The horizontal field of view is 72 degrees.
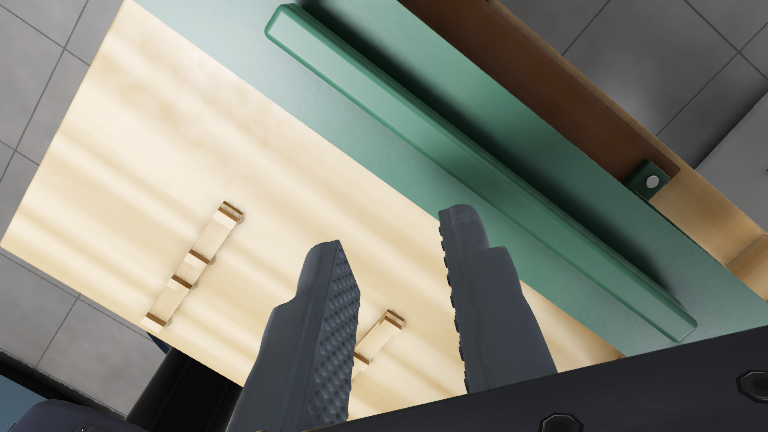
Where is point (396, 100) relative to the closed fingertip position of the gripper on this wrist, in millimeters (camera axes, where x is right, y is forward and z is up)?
(1, 41, 54)

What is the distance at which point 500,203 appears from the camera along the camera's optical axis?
212 millimetres

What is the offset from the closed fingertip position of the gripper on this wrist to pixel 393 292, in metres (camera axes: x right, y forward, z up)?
(0.005, 0.340, -0.061)

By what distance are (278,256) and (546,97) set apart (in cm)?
26.7

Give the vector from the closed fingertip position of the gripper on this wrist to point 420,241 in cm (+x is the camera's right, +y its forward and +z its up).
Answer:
(2.9, 31.8, -1.2)

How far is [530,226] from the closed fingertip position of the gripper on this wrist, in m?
0.082

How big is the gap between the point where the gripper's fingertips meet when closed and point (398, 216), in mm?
310

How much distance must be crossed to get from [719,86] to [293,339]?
4.459 ft

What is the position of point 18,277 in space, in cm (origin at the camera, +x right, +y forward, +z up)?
(-99.4, 144.0, -16.7)

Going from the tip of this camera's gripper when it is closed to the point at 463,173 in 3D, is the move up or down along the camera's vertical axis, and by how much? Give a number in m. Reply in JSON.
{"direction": "up", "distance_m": 0.028}

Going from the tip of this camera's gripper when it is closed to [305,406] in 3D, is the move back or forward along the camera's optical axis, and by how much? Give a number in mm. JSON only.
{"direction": "back", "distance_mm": 61}

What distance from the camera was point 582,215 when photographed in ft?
0.774

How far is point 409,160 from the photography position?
9.00 inches

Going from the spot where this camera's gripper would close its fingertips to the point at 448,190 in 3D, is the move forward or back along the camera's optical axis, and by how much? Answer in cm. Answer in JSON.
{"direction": "forward", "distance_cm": 7.8}

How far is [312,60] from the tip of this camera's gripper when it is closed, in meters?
0.082

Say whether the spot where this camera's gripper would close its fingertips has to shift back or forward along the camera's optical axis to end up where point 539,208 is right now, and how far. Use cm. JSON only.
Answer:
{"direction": "forward", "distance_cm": 5.6}

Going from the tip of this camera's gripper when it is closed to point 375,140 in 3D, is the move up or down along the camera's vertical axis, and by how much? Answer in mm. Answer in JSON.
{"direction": "up", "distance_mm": 43}

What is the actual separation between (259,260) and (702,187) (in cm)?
39.0

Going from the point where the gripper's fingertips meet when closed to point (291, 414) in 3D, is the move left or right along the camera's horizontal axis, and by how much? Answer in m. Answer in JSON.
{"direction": "left", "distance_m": 0.020}

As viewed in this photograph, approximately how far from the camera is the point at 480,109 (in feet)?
0.719
